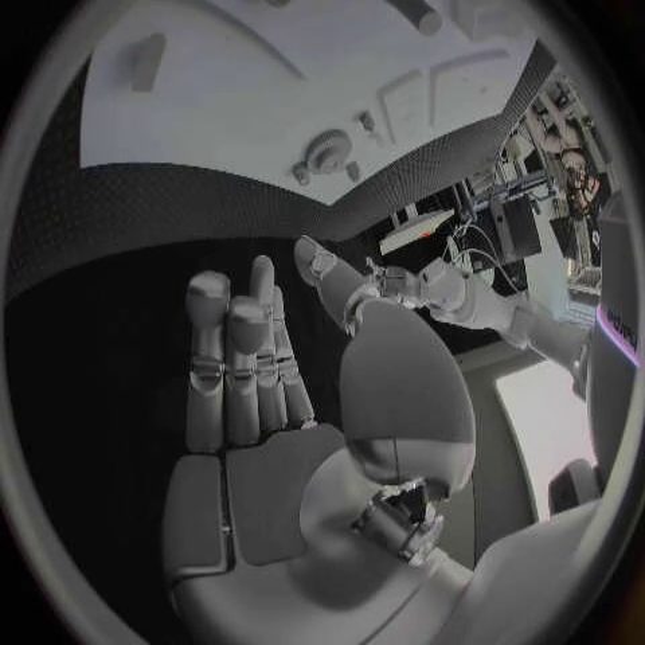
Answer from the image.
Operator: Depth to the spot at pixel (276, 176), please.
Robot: 20.4 cm.
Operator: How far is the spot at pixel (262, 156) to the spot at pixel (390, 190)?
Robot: 37.2 cm.
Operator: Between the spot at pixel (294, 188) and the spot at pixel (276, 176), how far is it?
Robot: 5.3 cm.
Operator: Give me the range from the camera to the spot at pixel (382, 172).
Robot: 30.4 cm.
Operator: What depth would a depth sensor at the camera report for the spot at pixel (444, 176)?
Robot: 39.7 cm.
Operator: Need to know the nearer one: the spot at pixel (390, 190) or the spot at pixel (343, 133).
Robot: The spot at pixel (343, 133).
